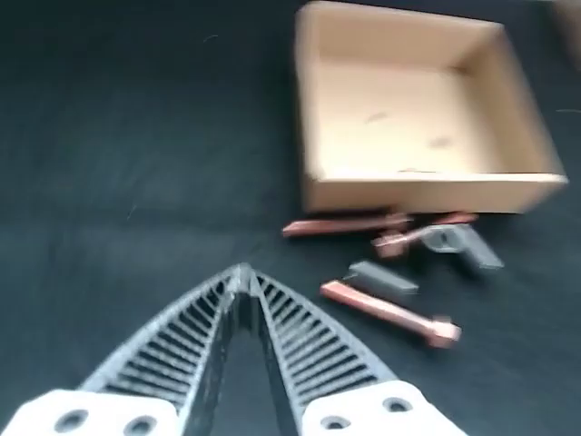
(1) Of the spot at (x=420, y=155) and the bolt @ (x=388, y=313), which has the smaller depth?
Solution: The bolt @ (x=388, y=313)
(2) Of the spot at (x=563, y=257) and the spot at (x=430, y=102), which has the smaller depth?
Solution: The spot at (x=563, y=257)
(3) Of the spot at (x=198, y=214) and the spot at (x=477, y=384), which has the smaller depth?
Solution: The spot at (x=477, y=384)
